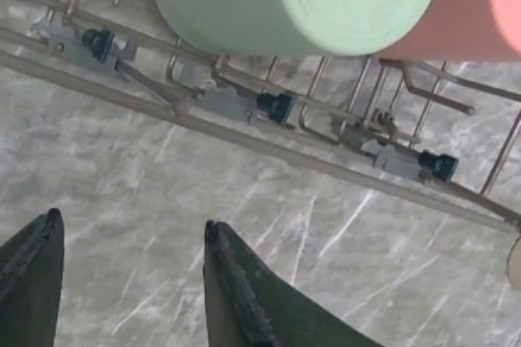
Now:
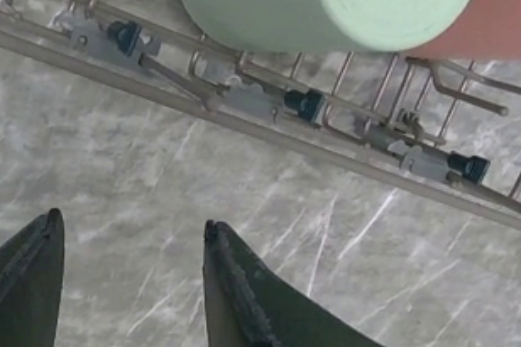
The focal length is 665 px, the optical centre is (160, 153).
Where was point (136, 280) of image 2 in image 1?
[120, 280]
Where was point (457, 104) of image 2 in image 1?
[430, 103]
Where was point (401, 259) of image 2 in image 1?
[381, 256]
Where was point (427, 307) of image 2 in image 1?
[407, 302]
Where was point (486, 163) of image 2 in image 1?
[454, 161]
